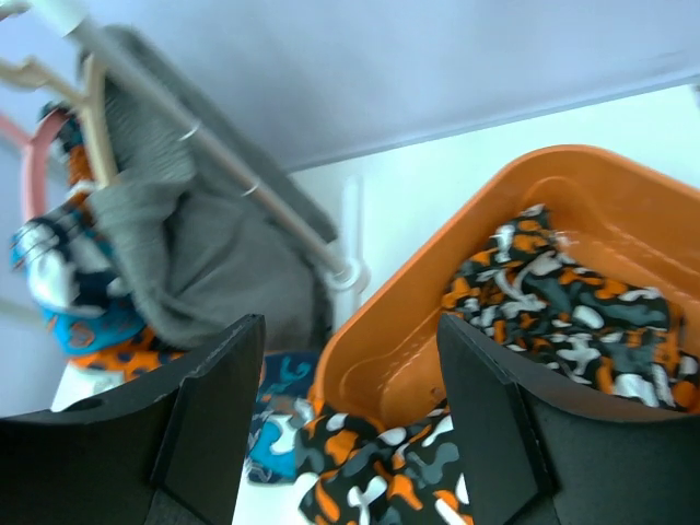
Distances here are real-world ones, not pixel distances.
Question: How distant is point (607, 63) from point (442, 242)?
Answer: about 16.2 in

Question: is point (442, 242) more distant from the lens than point (266, 265)
(Y/N)
Answer: N

Question: Is it more than 37 in from the camera to point (609, 177)? (Y/N)
Answer: N

Question: Give me the depth of point (590, 210).
Answer: about 19.4 in

Question: Is the distance from the camera to point (166, 73) smaller than the distance from the camera to point (607, 63)? (Y/N)
Answer: Y

Question: Let me check the distance from point (590, 210) to point (599, 18).
Answer: about 10.5 in

